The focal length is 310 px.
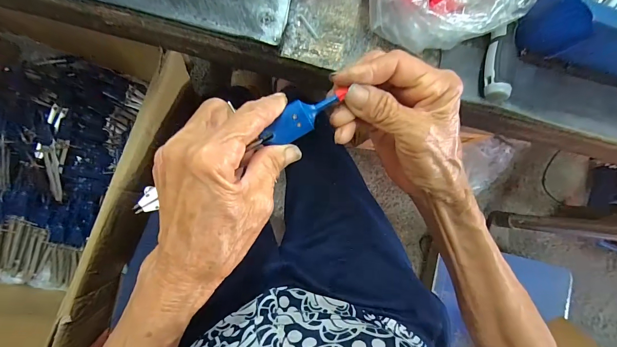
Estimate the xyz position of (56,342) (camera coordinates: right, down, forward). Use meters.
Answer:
(-0.275, 0.184, 0.341)

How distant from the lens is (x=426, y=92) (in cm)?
20.0

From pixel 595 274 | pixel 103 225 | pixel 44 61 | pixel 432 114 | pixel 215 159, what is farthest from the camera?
pixel 595 274

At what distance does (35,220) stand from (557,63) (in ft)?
2.489

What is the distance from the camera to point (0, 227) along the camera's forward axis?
51.4 cm

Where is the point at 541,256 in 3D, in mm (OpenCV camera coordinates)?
(778, 278, 1044)

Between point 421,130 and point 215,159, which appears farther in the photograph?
point 421,130

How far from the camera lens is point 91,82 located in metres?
0.563

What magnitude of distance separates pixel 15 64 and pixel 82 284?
0.476 m

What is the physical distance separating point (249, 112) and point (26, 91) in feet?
2.033

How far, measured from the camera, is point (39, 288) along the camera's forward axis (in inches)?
22.15

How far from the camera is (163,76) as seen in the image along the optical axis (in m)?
0.393

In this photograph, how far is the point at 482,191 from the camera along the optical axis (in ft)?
3.321

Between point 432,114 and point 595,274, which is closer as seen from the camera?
point 432,114

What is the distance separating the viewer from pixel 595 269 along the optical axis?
42.22 inches

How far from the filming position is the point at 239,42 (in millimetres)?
260

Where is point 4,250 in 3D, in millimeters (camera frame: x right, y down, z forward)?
(-504, 128, 519)

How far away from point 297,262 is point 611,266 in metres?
1.281

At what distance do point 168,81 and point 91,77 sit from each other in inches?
10.43

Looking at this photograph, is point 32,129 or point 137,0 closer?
point 137,0

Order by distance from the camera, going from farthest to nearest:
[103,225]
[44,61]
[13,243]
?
1. [44,61]
2. [13,243]
3. [103,225]

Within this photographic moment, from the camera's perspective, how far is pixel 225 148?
15.4 cm

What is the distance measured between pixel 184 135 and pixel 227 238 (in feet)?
0.193
